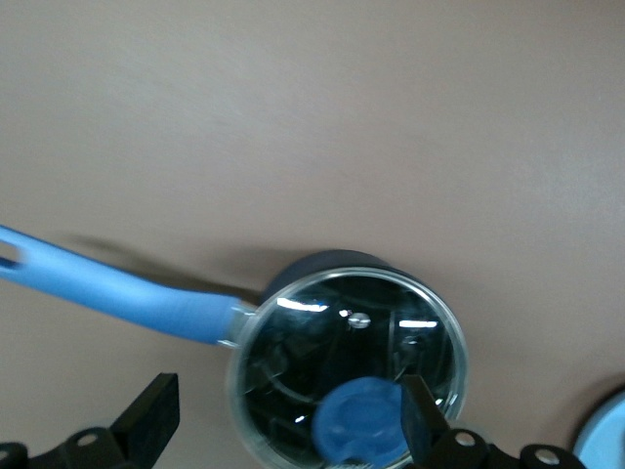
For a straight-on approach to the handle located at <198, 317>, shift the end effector 0.07 metres to the left and 0.00 metres up.
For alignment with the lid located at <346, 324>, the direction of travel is right.
